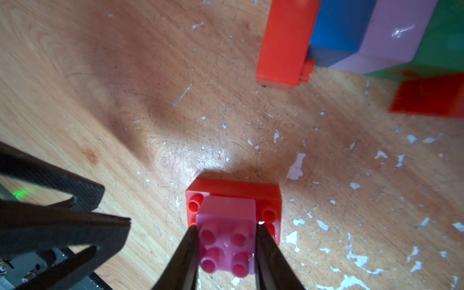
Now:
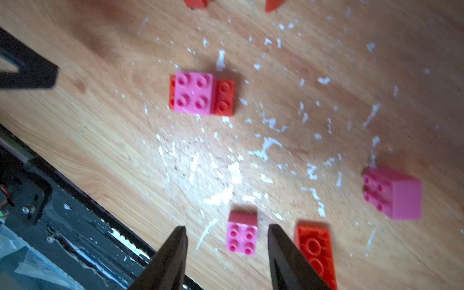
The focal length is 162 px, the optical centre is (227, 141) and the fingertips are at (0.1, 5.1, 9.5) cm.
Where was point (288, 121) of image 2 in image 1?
[388, 265]
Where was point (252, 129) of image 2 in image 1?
[328, 261]
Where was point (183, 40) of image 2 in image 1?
[241, 127]
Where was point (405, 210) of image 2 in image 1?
out of view
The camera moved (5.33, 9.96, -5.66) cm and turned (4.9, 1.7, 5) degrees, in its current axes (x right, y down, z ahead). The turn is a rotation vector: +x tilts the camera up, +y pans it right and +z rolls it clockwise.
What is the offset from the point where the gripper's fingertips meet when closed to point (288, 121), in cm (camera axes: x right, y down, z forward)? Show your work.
Same point in image 1: (388, 265)
Lens distortion: small
Without the rotation = (388, 265) rotated by (-4.9, -1.7, -5) degrees = (400, 269)
Parallax in y = 269 - 121 = 148 px
Pixels from centre = 269 - 141 = 128 px
Depth = (focal length * move down - pixels from centre * move ahead) / parallax = (162 * 9.96 - 128 * (-5.66)) / 148 = (1613.52 - (-724.48)) / 148 = 2338 / 148 = 15.8 cm
Right of the camera: about 6.0 cm
Down from the camera: about -1.8 cm
From the fingertips = (right, down, depth) - fingertips = (6.0, -1.8, 15.8) - (0.1, 5.1, 9.5) = (5.9, -6.9, 6.3) cm
Would the fingertips close on that exact spot? no
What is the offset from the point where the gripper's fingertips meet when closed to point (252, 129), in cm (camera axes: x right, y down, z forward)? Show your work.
Same point in image 1: (328, 261)
Lens distortion: small
Without the rotation = (328, 261) rotated by (-4.9, -1.7, -5) degrees = (339, 271)
Parallax in y = 271 - 129 = 142 px
Pixels from centre = 271 - 141 = 130 px
Depth = (focal length * move down - pixels from centre * move ahead) / parallax = (162 * 9.96 - 130 * (-5.66)) / 142 = (1613.52 - (-735.8)) / 142 = 2349.32 / 142 = 16.5 cm
Right of the camera = (x - centre x) * depth / focal length = (252 - 227) * 16.5 / 162 = 2.5 cm
Down from the camera = (y - centre y) * depth / focal length = (129 - 141) * 16.5 / 162 = -1.2 cm
From the fingertips = (right, down, depth) - fingertips = (2.5, -1.2, 16.5) - (0.1, 5.1, 9.5) = (2.4, -6.3, 7.0) cm
Would the fingertips close on that exact spot? no
